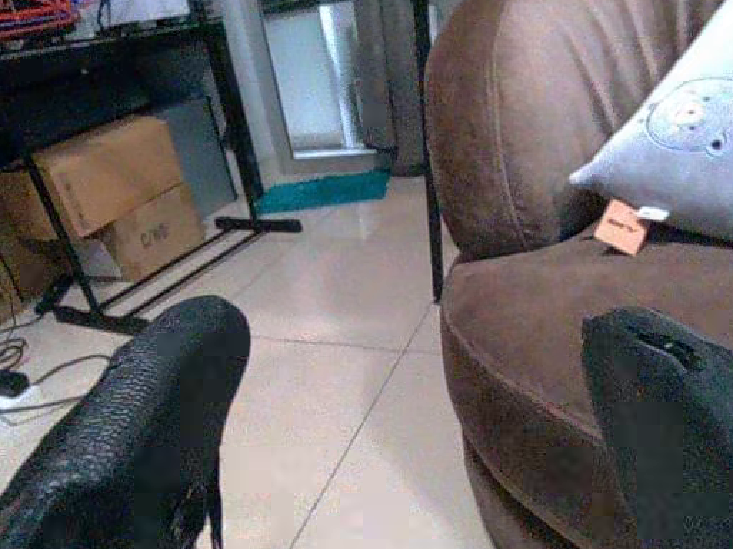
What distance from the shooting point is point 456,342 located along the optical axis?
2.001ft

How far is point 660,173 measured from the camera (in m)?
0.558

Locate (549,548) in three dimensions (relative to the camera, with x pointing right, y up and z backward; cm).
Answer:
(19.3, -28.8, -60.1)

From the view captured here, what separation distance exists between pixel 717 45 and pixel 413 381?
745mm

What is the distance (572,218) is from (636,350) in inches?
24.92

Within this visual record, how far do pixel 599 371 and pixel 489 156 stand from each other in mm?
566

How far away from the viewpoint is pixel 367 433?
101.4cm

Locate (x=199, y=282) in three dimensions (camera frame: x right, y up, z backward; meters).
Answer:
(-0.487, -0.024, -1.700)

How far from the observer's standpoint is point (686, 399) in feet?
0.230

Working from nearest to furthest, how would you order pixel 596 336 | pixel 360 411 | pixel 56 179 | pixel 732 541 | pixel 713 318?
pixel 732 541 → pixel 596 336 → pixel 713 318 → pixel 360 411 → pixel 56 179

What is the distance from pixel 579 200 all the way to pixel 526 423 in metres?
0.293

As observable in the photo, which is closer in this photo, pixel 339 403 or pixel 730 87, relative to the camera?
pixel 730 87

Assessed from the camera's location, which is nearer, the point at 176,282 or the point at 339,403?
the point at 339,403

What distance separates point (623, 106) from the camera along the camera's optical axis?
721 millimetres

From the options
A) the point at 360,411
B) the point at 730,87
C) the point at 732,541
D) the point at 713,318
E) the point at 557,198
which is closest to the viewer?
the point at 732,541

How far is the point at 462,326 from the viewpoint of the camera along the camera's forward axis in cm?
60.8

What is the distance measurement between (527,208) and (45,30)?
1.263 meters

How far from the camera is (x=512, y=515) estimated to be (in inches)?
25.67

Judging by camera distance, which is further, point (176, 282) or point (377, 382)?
point (176, 282)

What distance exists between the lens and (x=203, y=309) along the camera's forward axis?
0.089 m

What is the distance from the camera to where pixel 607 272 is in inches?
22.22

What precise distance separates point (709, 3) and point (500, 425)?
58.2 centimetres

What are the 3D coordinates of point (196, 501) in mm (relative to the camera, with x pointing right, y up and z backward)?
(-22, -29, -74)
